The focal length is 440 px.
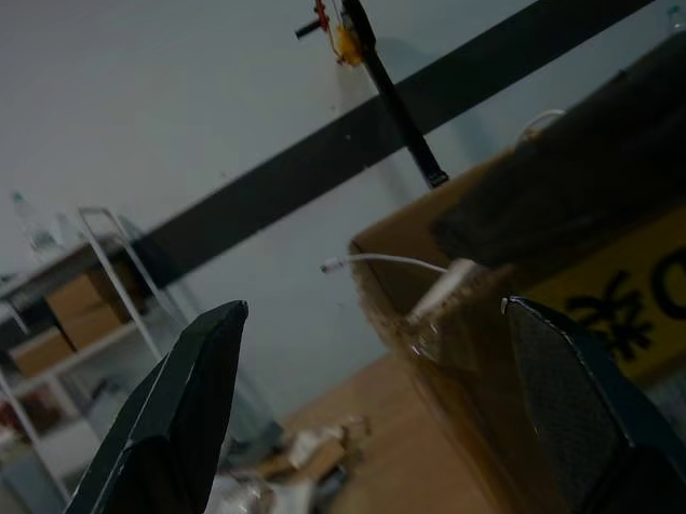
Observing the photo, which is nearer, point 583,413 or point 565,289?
point 583,413

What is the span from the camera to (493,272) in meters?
0.169

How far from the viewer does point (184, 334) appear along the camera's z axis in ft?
0.276

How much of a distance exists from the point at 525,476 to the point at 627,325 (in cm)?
7.2

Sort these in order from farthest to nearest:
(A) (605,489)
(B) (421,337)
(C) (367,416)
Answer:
(C) (367,416) → (B) (421,337) → (A) (605,489)

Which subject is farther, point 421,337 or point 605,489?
point 421,337

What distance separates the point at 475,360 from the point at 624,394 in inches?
3.96

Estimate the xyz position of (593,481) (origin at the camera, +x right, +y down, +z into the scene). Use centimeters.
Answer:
(4.0, 3.6, 7.0)

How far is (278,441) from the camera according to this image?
1.919 ft

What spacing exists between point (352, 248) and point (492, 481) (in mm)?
442

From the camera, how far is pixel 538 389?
0.295 ft

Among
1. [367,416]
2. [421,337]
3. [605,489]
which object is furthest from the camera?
[367,416]

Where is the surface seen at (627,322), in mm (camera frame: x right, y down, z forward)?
(112, 26, 172)

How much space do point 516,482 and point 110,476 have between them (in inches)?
6.42

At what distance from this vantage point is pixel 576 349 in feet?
0.257

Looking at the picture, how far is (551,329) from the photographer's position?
0.085 meters

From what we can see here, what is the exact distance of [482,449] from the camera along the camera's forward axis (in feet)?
0.561

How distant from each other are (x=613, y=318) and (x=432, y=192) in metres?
0.443

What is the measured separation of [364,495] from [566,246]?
34.0 cm

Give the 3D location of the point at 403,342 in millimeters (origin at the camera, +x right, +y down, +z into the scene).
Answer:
(24, 33, 172)

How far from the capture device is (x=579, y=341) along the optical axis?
0.263 feet

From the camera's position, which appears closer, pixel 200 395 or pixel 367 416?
pixel 200 395

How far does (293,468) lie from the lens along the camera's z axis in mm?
515
